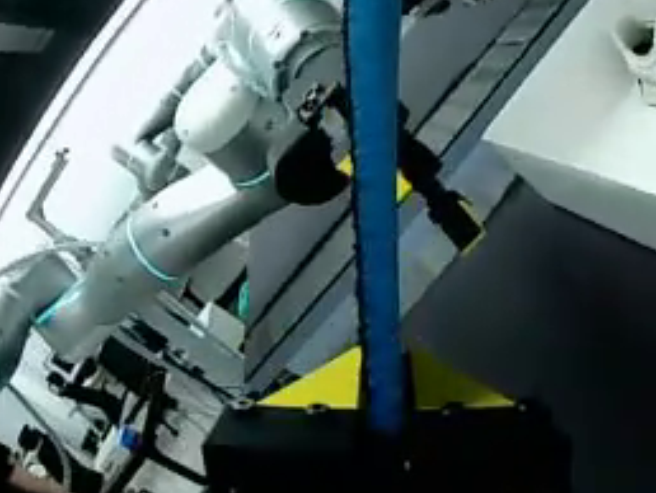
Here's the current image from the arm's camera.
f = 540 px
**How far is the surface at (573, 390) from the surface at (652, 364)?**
90 mm

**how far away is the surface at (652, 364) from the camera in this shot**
411 mm

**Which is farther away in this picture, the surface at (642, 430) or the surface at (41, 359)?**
the surface at (41, 359)

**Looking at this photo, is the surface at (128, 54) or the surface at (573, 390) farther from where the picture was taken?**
the surface at (128, 54)

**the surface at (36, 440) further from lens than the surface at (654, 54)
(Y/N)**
Y

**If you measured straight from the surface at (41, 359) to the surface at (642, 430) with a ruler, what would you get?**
5177 mm

